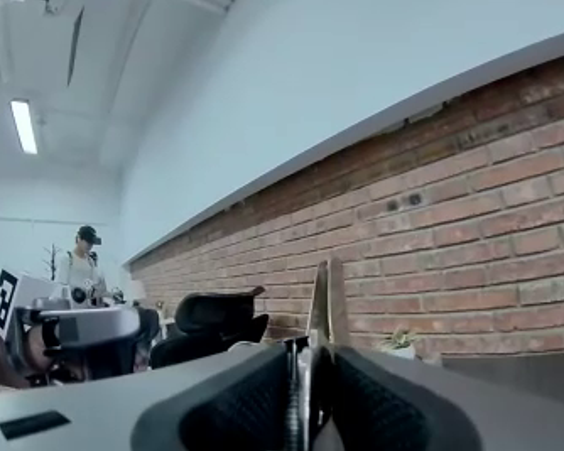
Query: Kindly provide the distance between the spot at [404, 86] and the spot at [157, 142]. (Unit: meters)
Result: 2.227 m
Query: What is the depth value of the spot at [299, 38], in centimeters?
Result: 82.8 cm
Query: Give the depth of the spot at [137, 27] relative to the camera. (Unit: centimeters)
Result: 164.2 cm
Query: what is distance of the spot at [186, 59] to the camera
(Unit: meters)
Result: 1.789 m
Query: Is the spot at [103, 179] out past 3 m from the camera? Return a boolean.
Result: true
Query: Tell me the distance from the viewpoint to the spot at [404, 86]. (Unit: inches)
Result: 20.9 in
